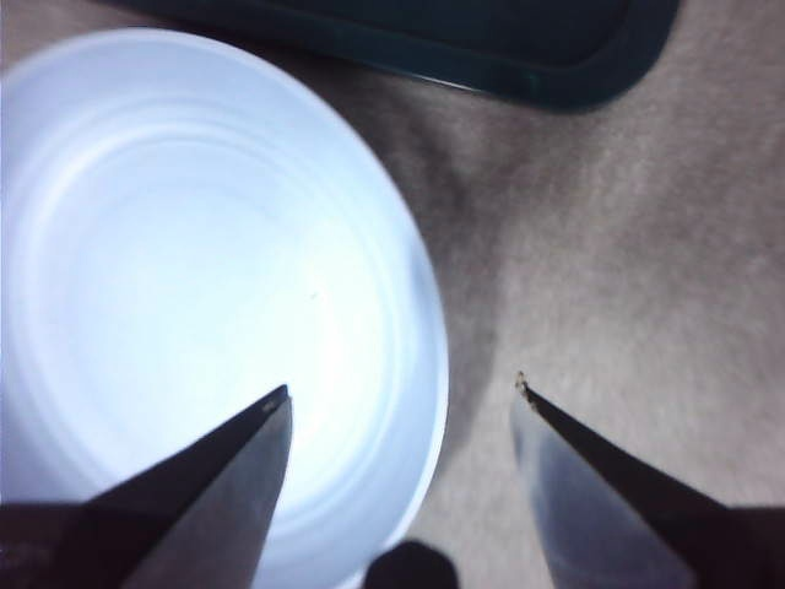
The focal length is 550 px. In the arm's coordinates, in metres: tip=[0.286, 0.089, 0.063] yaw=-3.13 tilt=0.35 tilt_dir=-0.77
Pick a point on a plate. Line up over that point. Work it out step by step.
Plate: at (211, 246)
Going straight down, the gripper lands at: (437, 356)
Gap right in the picture: about -0.084 m
Gap up in the picture: about 0.034 m
Picture right, in the arm's axes = (cos(yaw), sin(yaw)) = (cos(-3.13), sin(-3.13)) = (-1.000, -0.012)
Picture up, in the arm's axes = (-sin(yaw), cos(yaw)) = (0.012, -1.000)
Move = gap right * picture right + gap up * picture up = -0.084 * (-1.000, -0.012) + 0.034 * (0.012, -1.000) = (0.084, -0.033) m
Goal = tip + move = (0.286, 0.089) + (0.084, -0.033) = (0.370, 0.056) m
Distance to move = sqrt(0.084^2 + (-0.033)^2) = 0.090 m
Lined up before the move (within 0.02 m)? 0.090 >= 0.02, so no
